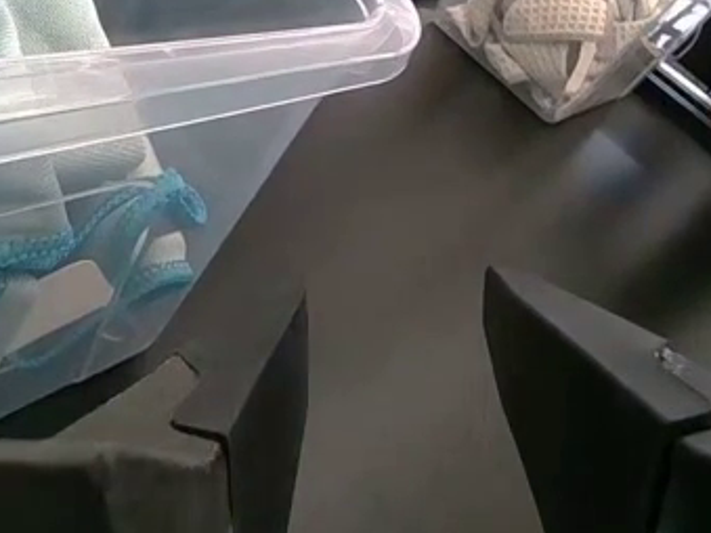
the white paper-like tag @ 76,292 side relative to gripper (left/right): left
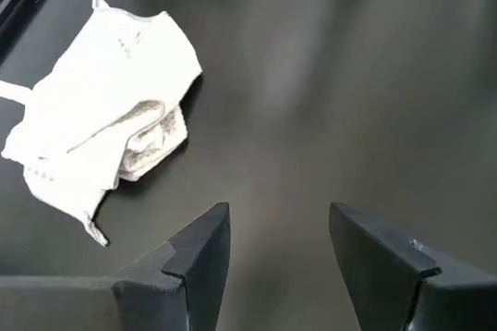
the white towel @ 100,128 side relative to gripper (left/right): left
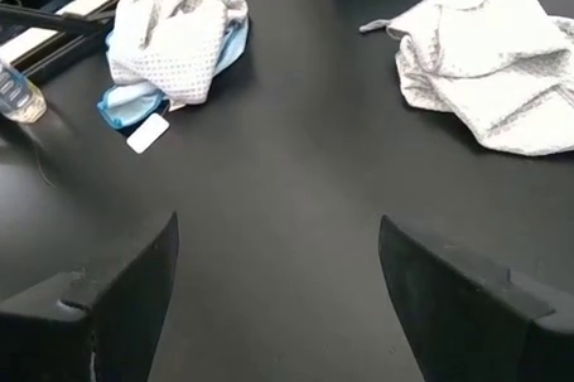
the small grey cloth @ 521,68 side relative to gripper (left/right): right
